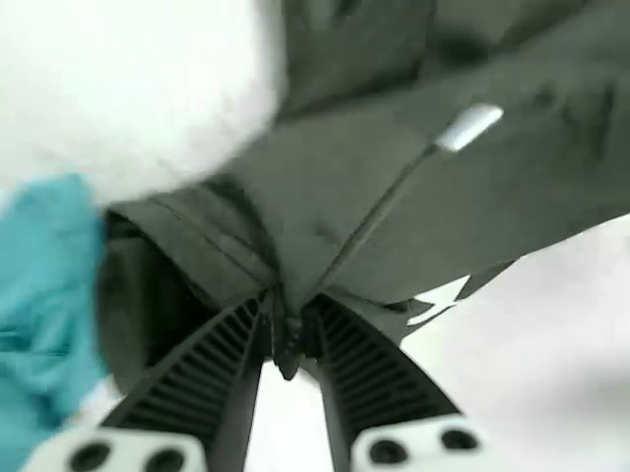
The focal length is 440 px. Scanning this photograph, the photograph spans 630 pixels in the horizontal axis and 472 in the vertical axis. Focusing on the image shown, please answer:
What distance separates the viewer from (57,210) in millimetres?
182

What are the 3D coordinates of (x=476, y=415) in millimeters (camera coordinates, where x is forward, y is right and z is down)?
(230, 84, 93)

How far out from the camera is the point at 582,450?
0.24 metres

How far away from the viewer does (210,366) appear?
95 millimetres

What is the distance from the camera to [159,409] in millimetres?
83

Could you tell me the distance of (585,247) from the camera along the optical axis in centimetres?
19.0

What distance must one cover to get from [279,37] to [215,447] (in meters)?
0.13

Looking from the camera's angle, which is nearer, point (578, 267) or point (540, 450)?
point (578, 267)

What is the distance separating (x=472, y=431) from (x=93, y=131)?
0.16 m

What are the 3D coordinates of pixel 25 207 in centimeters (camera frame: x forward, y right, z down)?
(18.3, -11.8, -1.1)

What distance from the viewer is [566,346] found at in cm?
21.1

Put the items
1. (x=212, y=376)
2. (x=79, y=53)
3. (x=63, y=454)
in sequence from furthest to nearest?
(x=79, y=53), (x=212, y=376), (x=63, y=454)

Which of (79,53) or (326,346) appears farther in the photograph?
(79,53)

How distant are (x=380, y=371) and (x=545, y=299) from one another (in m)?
0.14

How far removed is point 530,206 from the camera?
16.8 centimetres

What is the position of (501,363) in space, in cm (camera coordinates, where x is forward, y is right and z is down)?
(21.6, 9.1, 6.2)

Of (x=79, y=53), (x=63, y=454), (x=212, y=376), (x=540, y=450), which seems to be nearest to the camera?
(x=63, y=454)

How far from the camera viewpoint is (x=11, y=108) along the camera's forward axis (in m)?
0.17

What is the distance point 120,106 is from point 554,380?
9.12 inches

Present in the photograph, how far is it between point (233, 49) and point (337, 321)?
10.7 centimetres

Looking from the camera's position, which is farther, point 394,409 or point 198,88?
point 198,88

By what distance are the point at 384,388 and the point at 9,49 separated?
0.17 metres

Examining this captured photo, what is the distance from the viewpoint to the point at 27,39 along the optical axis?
15.5 centimetres
